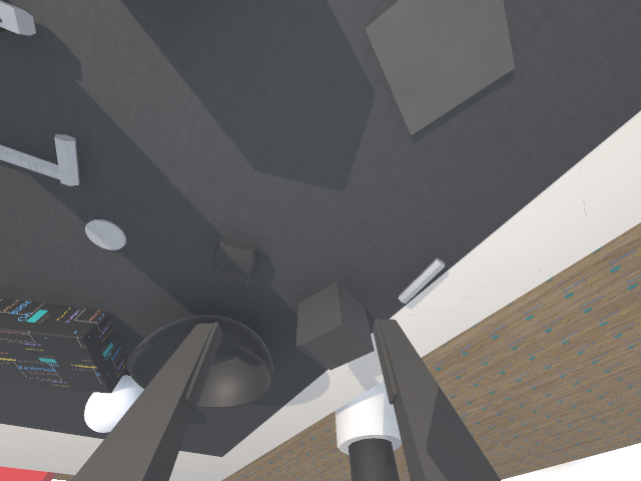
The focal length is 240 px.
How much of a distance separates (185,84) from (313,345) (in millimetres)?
160

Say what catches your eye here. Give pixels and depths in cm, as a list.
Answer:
- hex key (48, 167): 12.2 cm
- ball (111, 405): 21.3 cm
- bowl (227, 370): 22.3 cm
- coin (105, 234): 15.0 cm
- block (333, 328): 15.0 cm
- tile (440, 53): 10.3 cm

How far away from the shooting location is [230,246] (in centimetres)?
14.9

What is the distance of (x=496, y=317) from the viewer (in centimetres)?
124.1

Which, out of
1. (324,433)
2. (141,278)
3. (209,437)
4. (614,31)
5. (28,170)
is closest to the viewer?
(614,31)

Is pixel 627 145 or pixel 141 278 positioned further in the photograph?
pixel 141 278

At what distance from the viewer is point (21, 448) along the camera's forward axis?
35.2 centimetres

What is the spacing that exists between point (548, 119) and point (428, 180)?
0.062m

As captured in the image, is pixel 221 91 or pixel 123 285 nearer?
pixel 221 91

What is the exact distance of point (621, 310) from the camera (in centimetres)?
123.4

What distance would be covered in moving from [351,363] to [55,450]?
0.485 meters

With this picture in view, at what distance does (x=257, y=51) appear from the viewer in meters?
0.103

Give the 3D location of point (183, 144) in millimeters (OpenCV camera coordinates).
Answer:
(-71, -49, 123)

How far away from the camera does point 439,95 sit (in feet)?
0.367

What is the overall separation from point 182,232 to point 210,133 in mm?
67

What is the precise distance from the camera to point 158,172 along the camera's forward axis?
0.131 m

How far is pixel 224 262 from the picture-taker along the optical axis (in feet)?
0.506

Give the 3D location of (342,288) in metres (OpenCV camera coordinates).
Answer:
(0.016, 0.036, 0.180)
